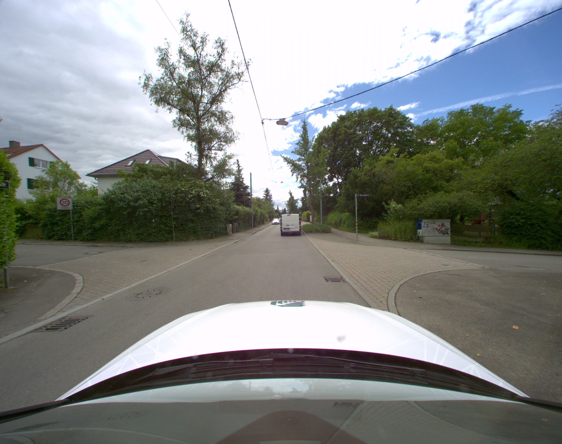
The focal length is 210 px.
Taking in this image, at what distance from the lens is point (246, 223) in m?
31.1

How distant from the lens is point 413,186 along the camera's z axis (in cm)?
2188

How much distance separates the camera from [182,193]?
588 inches

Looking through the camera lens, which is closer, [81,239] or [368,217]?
[81,239]

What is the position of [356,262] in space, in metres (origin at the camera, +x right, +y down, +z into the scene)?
(2.58, 1.48, 7.53)

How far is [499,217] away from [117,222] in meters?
27.1

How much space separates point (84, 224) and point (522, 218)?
30.6m

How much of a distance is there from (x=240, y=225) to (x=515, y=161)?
25659 mm

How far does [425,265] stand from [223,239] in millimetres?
13694

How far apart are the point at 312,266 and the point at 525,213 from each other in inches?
685

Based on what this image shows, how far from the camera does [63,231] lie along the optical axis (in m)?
15.0

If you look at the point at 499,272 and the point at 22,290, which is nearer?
the point at 22,290

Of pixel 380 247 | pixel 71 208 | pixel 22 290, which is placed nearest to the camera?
pixel 22 290

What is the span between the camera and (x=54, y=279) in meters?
5.81

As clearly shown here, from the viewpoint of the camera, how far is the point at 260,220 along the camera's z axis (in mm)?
46529

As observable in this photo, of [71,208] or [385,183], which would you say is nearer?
[71,208]

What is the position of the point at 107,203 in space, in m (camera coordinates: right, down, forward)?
(-12.48, -1.22, 14.75)

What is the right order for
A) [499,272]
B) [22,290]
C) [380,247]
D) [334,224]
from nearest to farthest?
1. [22,290]
2. [499,272]
3. [380,247]
4. [334,224]

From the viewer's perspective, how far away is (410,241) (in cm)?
1445

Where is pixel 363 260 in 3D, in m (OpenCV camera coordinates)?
(3.00, 1.49, 7.99)

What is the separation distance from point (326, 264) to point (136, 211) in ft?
43.5

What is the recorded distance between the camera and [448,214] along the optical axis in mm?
14272

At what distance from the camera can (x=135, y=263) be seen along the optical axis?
27.1ft
